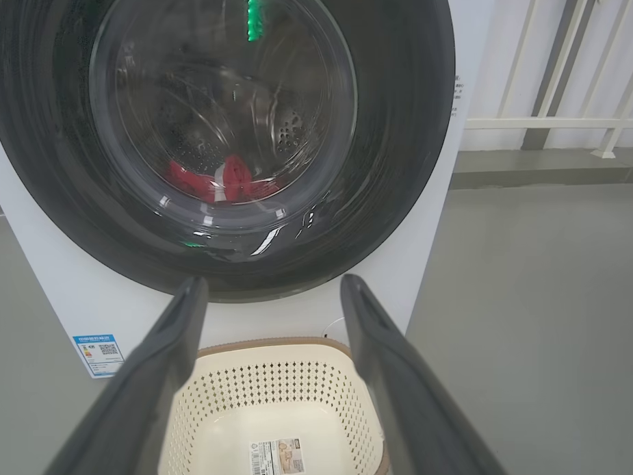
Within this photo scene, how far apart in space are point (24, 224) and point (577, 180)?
6.188 ft

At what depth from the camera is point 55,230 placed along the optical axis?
405 mm

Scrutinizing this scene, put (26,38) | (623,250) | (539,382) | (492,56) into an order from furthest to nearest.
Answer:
(492,56) → (623,250) → (539,382) → (26,38)

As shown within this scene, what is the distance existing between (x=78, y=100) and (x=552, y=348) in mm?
946

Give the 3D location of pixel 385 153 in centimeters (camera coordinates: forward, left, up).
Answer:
(40.3, -7.9, 9.6)

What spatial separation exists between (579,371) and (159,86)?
90.2 cm

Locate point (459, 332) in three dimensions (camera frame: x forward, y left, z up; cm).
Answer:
(76.4, -31.5, -21.4)

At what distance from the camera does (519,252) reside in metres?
1.053

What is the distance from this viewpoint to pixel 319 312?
0.576 metres

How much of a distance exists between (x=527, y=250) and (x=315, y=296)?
32.15 inches

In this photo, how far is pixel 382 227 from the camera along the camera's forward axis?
1.456 feet

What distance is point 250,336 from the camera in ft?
1.889

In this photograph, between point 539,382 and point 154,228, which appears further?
point 539,382

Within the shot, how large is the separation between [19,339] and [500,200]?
1.598 m

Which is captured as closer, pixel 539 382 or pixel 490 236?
pixel 539 382

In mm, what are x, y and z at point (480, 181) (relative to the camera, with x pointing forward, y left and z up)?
(1460, -670, 227)

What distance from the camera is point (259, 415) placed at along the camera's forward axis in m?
0.558

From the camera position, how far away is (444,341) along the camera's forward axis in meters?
0.740

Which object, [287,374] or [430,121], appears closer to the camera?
[430,121]

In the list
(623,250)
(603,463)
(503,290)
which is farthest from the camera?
(623,250)

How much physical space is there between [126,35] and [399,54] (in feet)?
0.962

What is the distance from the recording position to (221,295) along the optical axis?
462 mm

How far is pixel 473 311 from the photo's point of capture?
82.5cm
